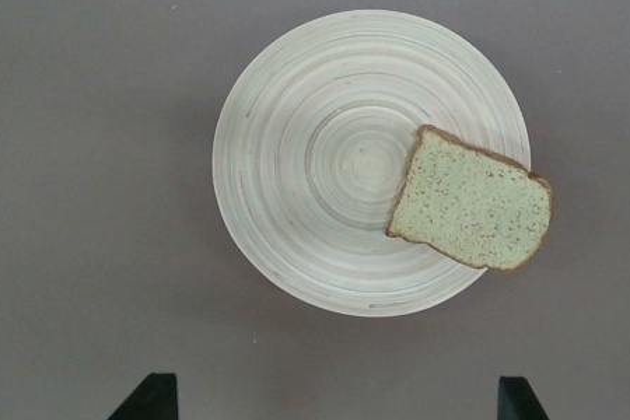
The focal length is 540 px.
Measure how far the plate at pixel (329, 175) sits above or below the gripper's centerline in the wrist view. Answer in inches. up 1.3 inches
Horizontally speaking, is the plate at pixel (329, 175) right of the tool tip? no
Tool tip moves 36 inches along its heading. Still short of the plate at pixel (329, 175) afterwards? no
